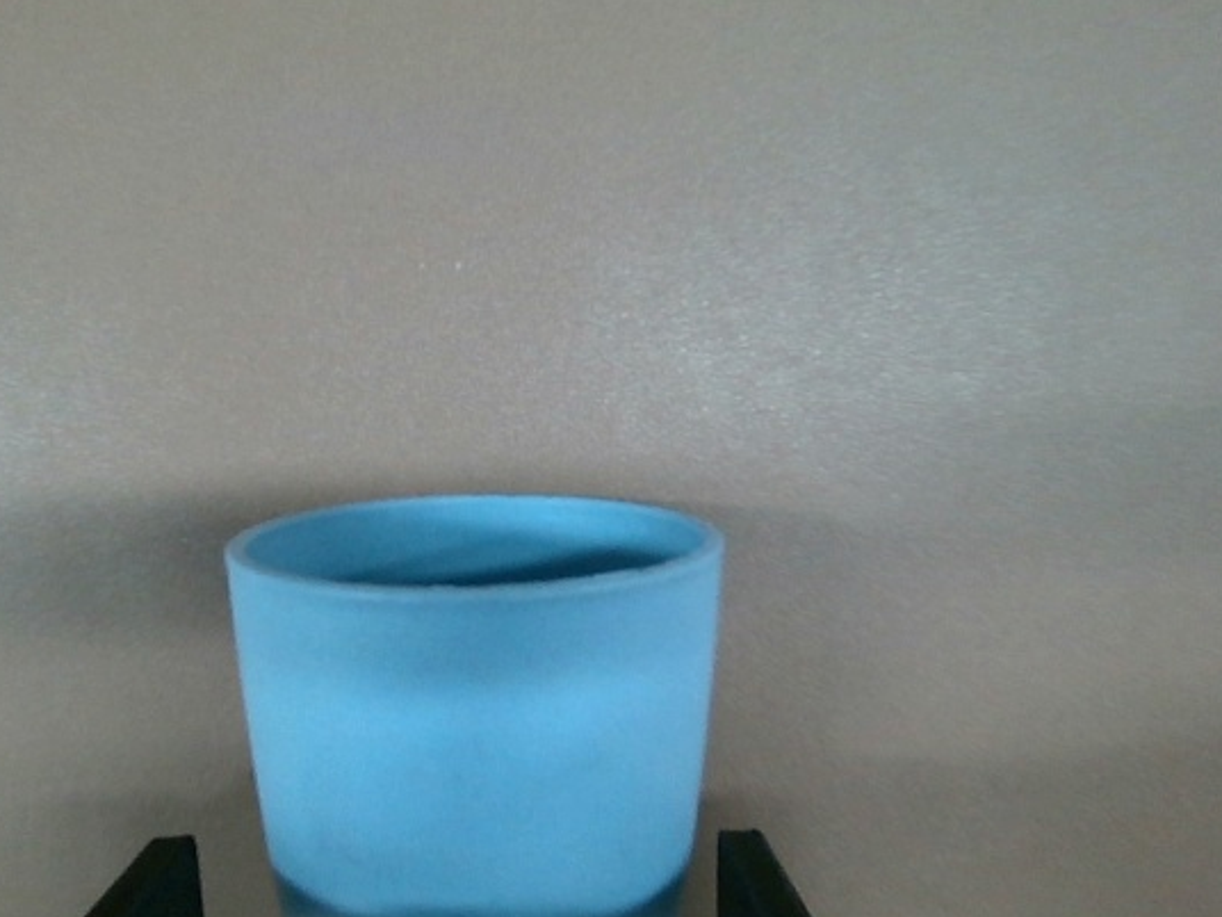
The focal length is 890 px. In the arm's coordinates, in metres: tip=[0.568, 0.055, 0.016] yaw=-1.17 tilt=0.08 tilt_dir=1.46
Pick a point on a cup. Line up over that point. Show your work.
Cup: pixel (477, 674)
Where the gripper would land: (462, 863)
Error right in the image ≈ 0.008 m
Error up in the image ≈ 0.045 m
Image right, in the arm's axes = (cos(yaw), sin(yaw)) = (cos(-1.17), sin(-1.17)) = (0.390, -0.921)
Image up, in the arm's axes = (-sin(yaw), cos(yaw)) = (0.921, 0.390)
Move = error right × image right + error up × image up = 0.008 × (0.390, -0.921) + 0.045 × (0.921, 0.390) = (0.045, 0.010) m
Target = tip + move = (0.568, 0.055) + (0.045, 0.010) = (0.613, 0.065) m
Distance to move = √(0.045² + 0.010²) = 0.046 m
Lined up before the move (within 0.02 m)? 0.046 ≥ 0.02, so no
